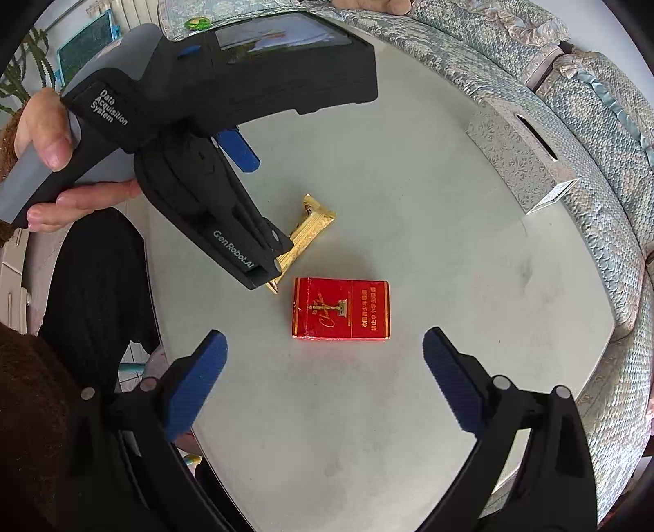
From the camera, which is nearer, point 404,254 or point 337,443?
point 337,443

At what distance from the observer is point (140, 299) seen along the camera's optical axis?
39.7 cm

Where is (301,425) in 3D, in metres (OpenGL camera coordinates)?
(-0.025, -0.155, -0.202)

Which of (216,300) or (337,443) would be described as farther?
(216,300)

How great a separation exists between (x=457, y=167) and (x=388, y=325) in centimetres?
26.7

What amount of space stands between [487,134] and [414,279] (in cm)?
29.2

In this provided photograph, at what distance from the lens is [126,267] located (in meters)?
0.355

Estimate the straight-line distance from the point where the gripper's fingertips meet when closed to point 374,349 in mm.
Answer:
121

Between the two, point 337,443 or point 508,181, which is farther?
point 508,181

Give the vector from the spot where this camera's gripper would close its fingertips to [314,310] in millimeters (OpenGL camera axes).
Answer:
(-13, -6, -92)

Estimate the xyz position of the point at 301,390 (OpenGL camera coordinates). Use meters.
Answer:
(-0.025, -0.121, -0.215)

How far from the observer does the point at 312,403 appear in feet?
0.691

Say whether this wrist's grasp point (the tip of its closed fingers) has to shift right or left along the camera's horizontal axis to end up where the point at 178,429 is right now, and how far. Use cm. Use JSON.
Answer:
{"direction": "left", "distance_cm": 4.8}

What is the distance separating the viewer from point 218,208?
0.088 meters

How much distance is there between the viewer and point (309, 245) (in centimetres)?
27.1

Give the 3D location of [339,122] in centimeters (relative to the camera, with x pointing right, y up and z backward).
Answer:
(1.9, 21.9, -35.1)

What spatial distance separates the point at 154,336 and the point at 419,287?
56.3 centimetres

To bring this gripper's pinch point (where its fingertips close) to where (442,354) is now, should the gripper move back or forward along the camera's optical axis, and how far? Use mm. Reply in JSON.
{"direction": "back", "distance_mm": 38}

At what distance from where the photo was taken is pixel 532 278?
26.0 centimetres

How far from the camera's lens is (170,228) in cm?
27.9

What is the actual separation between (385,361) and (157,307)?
0.260 meters

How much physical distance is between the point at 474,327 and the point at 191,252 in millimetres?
335

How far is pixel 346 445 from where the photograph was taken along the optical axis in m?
0.194

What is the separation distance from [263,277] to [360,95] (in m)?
0.095

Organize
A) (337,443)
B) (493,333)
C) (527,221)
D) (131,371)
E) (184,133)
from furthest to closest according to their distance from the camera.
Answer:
(131,371) → (527,221) → (493,333) → (337,443) → (184,133)

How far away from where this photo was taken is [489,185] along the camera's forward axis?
31.6 cm

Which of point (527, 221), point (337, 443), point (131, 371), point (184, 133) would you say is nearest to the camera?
point (184, 133)
